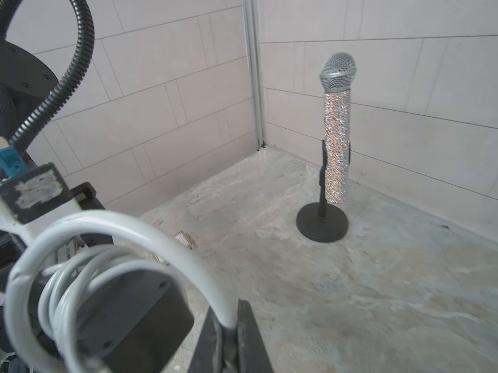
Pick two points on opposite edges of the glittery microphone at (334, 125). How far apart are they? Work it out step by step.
Real span ≈ 23.4 cm
Opposite edges: (329, 201), (339, 52)
Span in pixels = sqrt((339 - 329)^2 + (201 - 52)^2) = 149 px
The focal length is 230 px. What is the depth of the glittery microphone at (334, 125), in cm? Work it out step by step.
Distance from the camera = focal length * real span / span in pixels = 230 * 23.4 / 149 = 36.1 cm
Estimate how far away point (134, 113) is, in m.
0.657
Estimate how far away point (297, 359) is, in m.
0.355
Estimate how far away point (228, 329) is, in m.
0.076
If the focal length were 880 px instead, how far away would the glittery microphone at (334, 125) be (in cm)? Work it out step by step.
Distance from the camera = focal length * real span / span in pixels = 880 * 23.4 / 149 = 138.2 cm
